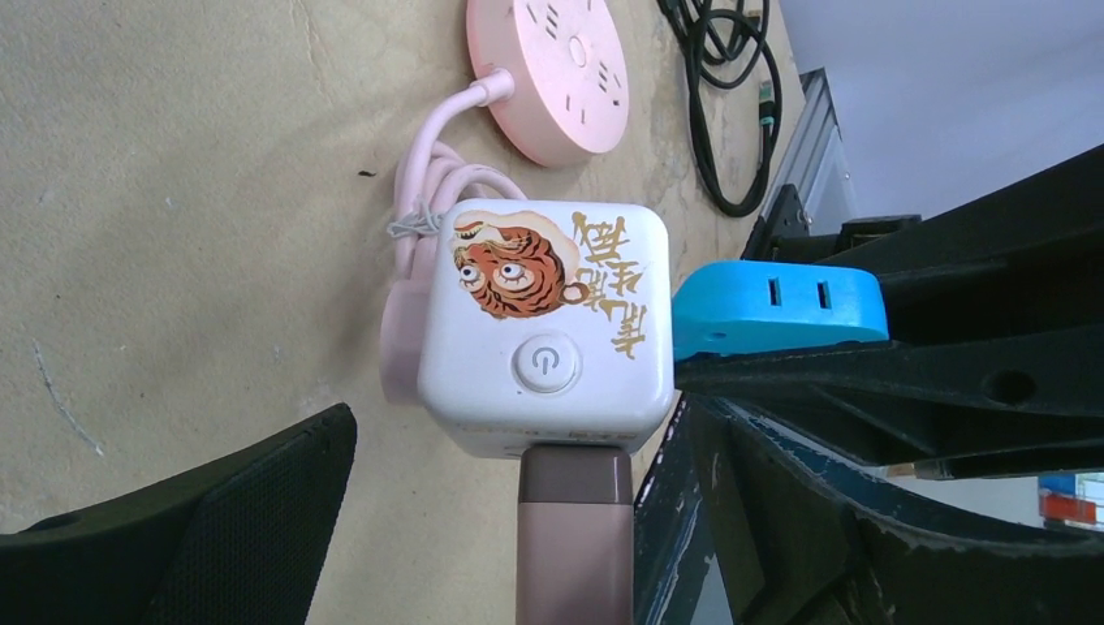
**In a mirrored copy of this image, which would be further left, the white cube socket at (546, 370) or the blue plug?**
The blue plug.

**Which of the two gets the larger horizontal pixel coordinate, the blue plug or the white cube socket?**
The blue plug.

